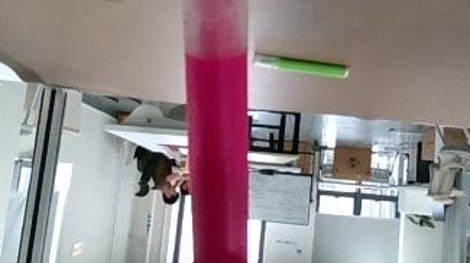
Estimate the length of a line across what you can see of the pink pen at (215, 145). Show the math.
Physical size ≈ 1.4 cm
Endpoints: (188, 145), (247, 146)
Size in the image = √((247 − 188)² + (146 − 145)²) = 59 px
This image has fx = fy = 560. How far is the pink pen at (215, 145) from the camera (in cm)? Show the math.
Distance from the camera = focal length × physical size / size in the image = 560 × 1.4 / 59 = 13.3 cm
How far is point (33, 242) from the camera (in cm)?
111.3
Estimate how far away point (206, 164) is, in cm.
13.3
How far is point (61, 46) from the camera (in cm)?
79.6
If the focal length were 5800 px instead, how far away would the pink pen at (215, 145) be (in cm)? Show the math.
Distance from the camera = focal length × physical size / size in the image = 5800 × 1.4 / 59 = 137.6 cm
